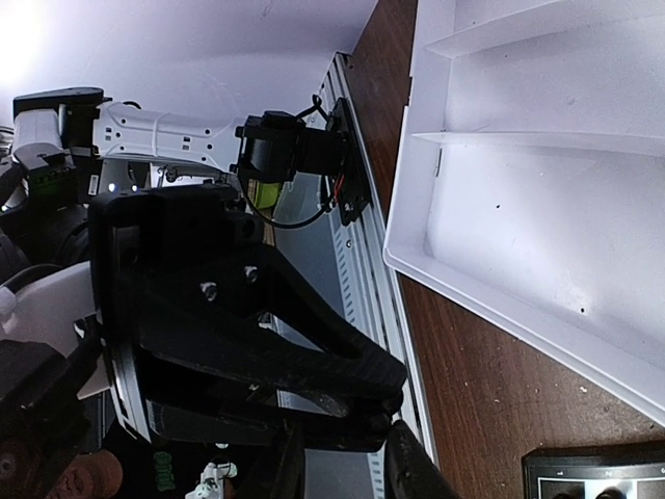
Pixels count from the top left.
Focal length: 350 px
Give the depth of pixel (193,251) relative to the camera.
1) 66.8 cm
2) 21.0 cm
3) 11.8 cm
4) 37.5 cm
3
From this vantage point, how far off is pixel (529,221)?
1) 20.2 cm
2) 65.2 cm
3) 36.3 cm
1
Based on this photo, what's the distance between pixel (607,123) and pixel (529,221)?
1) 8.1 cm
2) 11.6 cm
1
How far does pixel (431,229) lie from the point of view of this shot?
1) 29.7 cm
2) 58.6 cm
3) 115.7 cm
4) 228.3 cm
1
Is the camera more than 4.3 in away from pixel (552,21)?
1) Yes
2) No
1
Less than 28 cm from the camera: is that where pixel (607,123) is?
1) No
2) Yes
2
